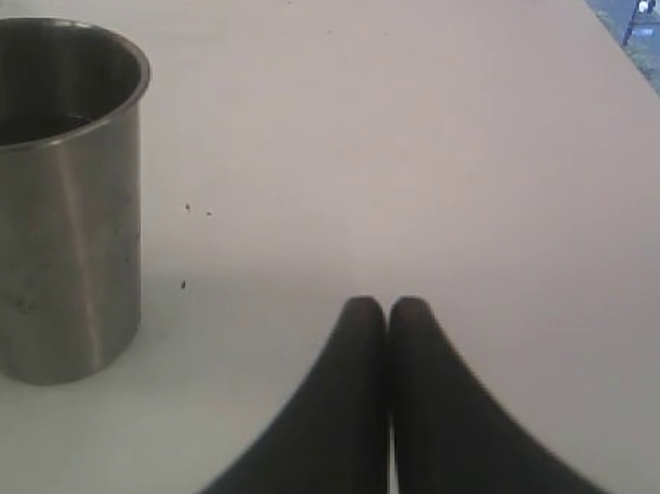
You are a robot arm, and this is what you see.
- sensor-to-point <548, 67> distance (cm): 54.9
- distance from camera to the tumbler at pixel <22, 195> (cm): 24.1
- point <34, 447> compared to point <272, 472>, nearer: point <272, 472>
